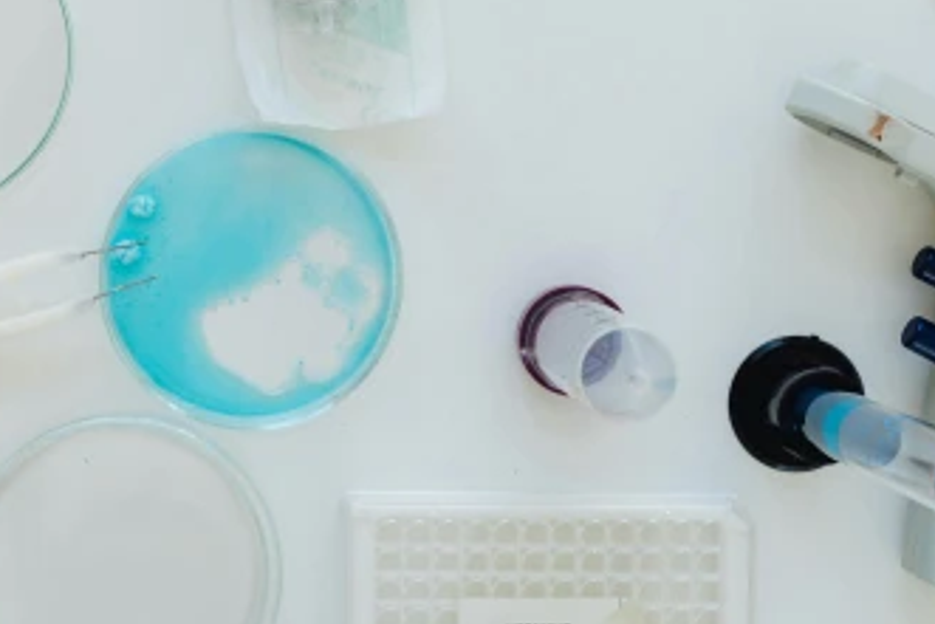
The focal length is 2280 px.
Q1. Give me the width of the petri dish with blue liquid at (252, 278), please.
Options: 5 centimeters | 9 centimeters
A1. 9 centimeters

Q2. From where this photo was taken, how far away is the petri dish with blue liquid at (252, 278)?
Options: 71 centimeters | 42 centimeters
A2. 71 centimeters

